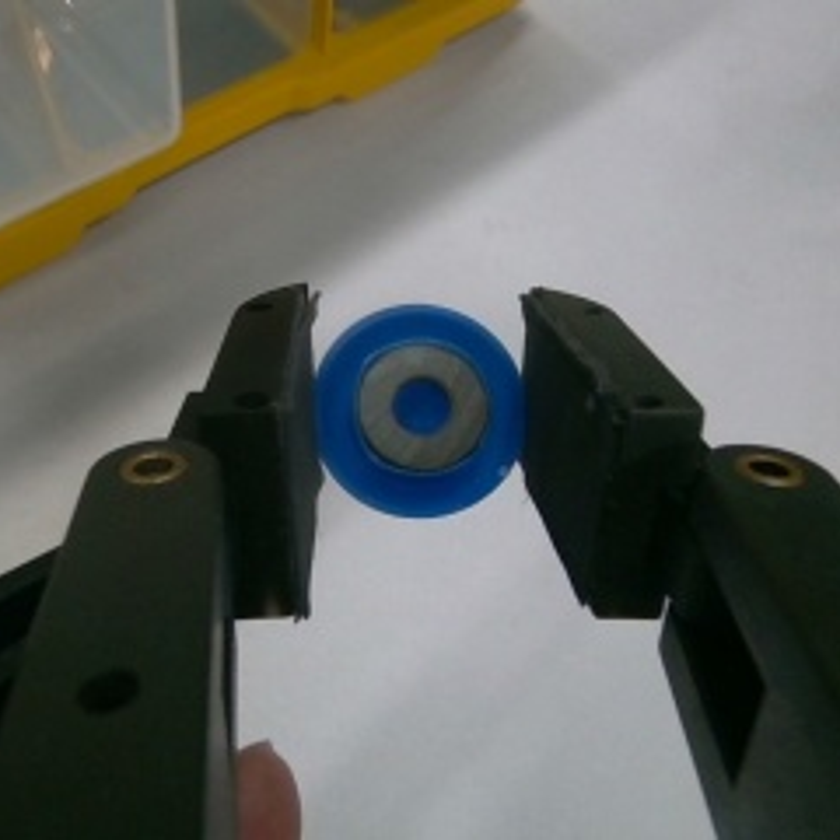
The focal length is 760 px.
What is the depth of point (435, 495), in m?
0.099
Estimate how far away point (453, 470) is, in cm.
9.9
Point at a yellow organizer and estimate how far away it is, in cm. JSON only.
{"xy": [372, 40], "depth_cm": 32.9}
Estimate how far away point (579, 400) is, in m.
0.091
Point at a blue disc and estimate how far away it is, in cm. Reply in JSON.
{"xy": [404, 491], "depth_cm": 9.9}
